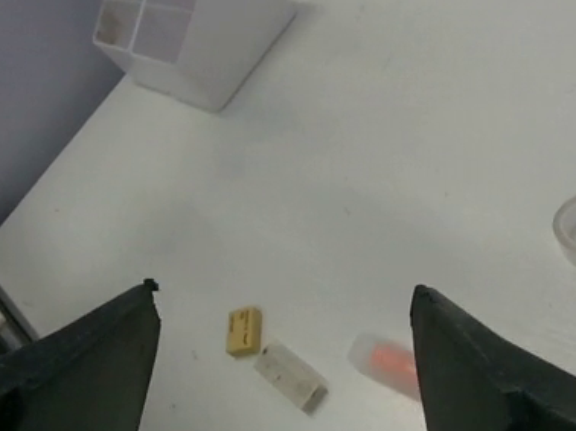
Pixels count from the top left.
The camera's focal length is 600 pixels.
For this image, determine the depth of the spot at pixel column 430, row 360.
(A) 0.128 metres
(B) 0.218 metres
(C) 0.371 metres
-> A
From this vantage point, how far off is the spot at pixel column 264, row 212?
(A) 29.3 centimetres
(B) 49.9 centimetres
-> B
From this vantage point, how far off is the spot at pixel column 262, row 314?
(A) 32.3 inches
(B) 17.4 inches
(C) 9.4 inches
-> B
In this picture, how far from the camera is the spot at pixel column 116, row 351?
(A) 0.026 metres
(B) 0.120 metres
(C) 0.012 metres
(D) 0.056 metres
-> B
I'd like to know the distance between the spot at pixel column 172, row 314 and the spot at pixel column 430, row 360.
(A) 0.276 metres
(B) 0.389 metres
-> B
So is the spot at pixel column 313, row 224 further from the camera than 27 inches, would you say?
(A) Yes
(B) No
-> B
